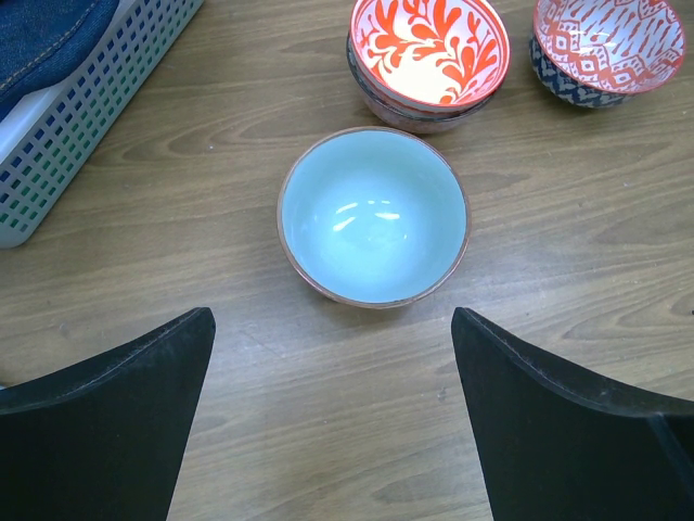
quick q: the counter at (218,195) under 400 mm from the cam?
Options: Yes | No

Yes

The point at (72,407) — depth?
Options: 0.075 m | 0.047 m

0.075 m

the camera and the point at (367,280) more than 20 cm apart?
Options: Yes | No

Yes

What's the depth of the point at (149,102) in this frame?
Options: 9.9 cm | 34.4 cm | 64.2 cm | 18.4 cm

34.4 cm

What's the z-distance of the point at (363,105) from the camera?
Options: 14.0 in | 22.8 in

14.0 in

